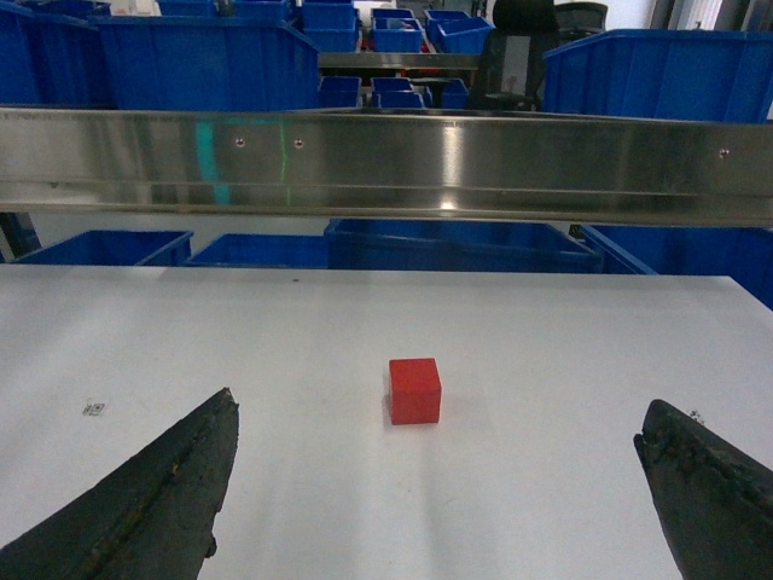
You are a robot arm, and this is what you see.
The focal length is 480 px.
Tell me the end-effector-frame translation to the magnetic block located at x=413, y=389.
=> Right 0.1 cm, down 16.0 cm, forward 19.3 cm
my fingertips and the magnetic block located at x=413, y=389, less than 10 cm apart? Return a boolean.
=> False
